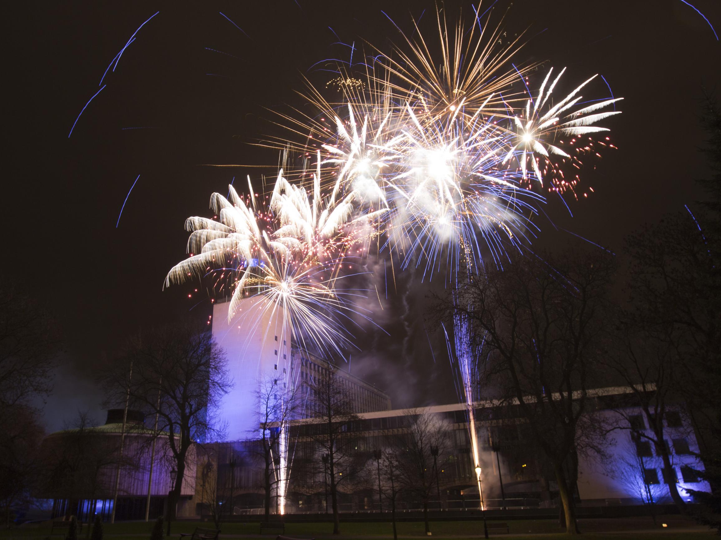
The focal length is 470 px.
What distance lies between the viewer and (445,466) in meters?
60.4

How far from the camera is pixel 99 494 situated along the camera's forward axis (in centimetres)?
3707

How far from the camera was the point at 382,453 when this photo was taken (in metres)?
57.9

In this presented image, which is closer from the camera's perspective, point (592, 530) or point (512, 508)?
point (592, 530)

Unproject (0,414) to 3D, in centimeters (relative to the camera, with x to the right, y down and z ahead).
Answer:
(-1870, 755, 2520)

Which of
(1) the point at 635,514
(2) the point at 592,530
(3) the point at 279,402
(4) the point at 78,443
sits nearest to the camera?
(2) the point at 592,530

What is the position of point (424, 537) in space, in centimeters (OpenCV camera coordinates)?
(323, 1354, 2364)

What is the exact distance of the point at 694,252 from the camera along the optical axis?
20097mm

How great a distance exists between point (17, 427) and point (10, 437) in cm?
2039

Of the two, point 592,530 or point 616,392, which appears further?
point 616,392

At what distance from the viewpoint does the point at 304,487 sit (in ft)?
184

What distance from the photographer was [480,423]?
191 ft

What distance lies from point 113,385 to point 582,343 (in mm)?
28347

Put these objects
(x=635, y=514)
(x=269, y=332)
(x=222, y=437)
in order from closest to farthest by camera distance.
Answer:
(x=635, y=514)
(x=222, y=437)
(x=269, y=332)

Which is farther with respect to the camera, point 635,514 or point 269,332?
point 269,332

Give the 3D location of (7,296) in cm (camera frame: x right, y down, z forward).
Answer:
(-1856, 143, 2551)

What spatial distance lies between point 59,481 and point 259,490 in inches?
1445

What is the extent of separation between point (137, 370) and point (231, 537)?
43.8 ft

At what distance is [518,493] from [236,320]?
160 feet

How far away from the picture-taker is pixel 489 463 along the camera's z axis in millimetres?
56834

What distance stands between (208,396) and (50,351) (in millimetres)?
12796

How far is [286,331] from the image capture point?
77.6 metres

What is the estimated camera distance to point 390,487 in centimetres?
3443
